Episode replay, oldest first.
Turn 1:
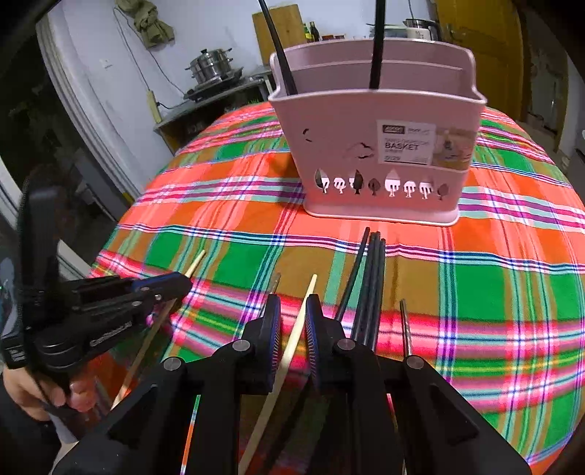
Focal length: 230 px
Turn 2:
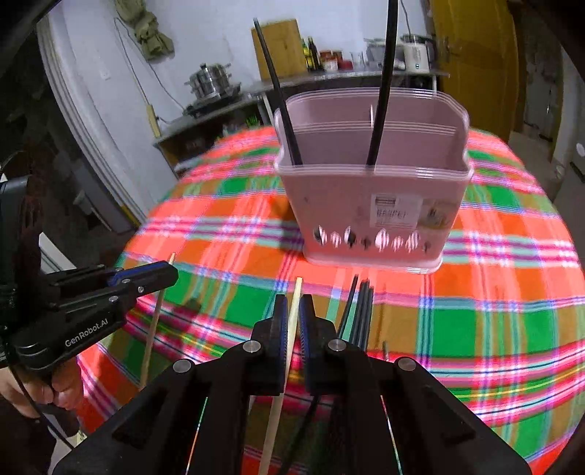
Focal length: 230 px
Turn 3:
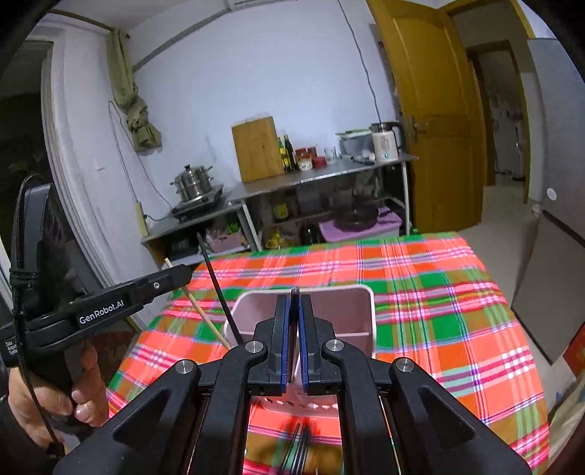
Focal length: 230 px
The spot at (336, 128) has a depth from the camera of 1.49 metres.
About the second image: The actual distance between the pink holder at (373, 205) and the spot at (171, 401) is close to 0.16 metres.
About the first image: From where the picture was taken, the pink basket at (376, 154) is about 0.14 metres away.
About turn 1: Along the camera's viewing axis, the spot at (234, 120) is 0.48 metres out.
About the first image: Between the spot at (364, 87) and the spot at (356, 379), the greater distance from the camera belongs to the spot at (364, 87).
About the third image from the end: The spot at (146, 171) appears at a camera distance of 1.10 metres.
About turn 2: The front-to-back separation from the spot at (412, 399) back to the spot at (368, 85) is 1.14 metres.
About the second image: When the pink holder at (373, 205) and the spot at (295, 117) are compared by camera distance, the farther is the spot at (295, 117).
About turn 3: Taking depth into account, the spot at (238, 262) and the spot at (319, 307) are 0.43 metres apart.
